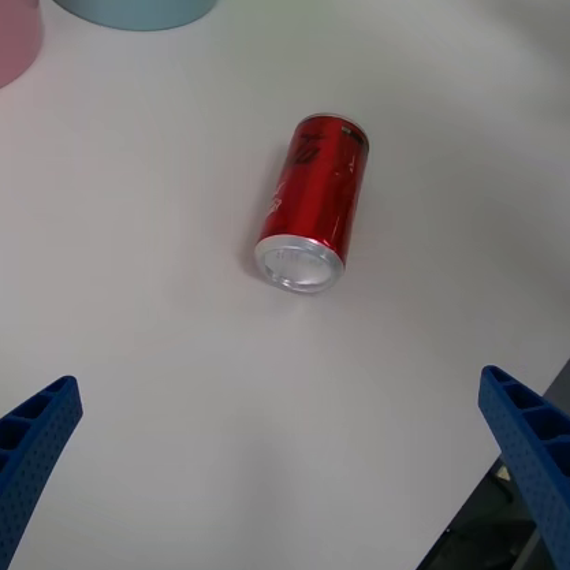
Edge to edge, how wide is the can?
4.7 cm
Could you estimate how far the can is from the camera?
29.8 cm
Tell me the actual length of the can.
11.3 cm
